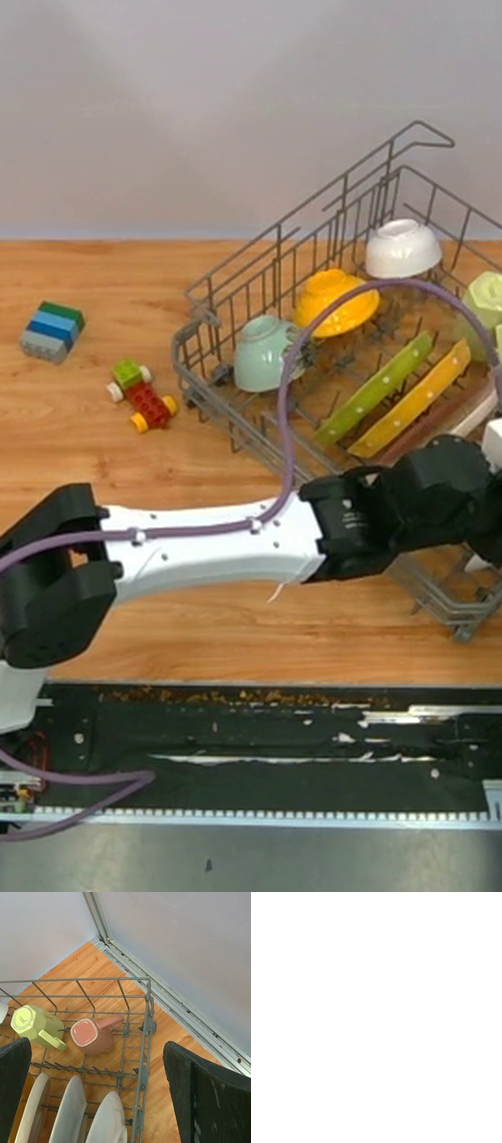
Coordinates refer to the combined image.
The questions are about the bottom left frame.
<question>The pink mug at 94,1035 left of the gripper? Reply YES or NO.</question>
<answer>YES</answer>
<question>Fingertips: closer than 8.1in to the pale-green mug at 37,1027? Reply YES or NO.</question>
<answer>NO</answer>
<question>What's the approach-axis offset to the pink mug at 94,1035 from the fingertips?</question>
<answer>157mm</answer>
